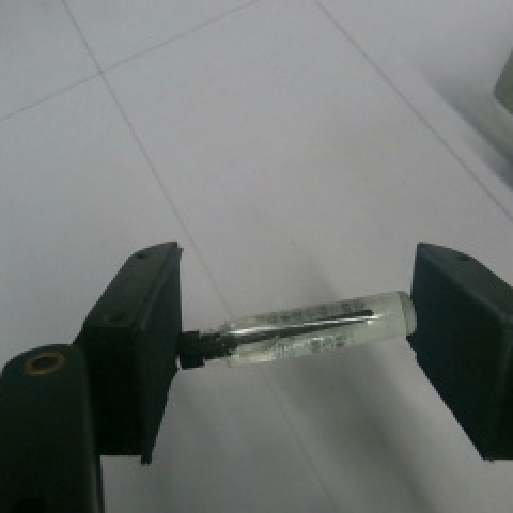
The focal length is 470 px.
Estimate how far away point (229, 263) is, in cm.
15.1
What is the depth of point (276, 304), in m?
0.144
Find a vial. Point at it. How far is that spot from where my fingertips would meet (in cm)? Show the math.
Where the fingertips would meet: at (290, 283), depth ≈ 11.2 cm
Vial: at (300, 332), depth ≈ 8.3 cm
Forward = object depth - fingertip depth = 8.3 - 11.2 = -2.9 cm
Right of the fingertips ≈ -0.1 cm
Down from the fingertips ≈ 0.7 cm
Straight-line distance = sqrt(forward^2 + right^2 + down^2) = sqrt((-2.9)^2 + (-0.1)^2 + 0.7^2) = 3.0 cm
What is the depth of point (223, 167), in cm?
16.6
